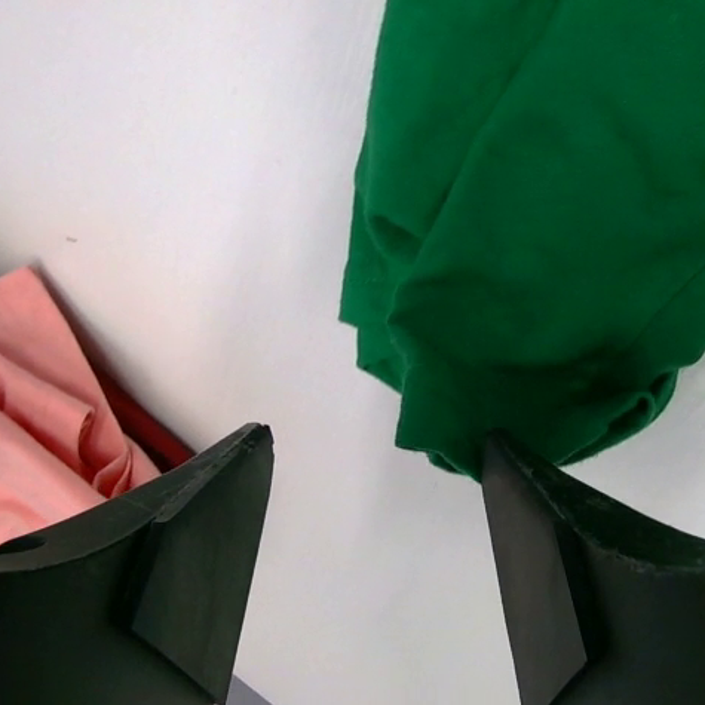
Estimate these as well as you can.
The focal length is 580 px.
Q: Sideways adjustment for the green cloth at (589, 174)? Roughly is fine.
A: 5 cm to the right.
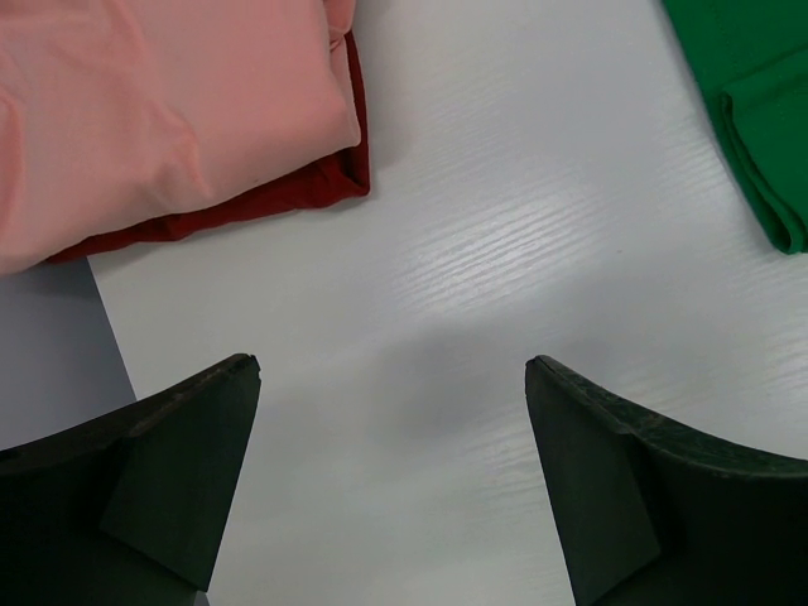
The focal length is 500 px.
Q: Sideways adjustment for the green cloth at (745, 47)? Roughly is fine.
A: 14 cm to the right.
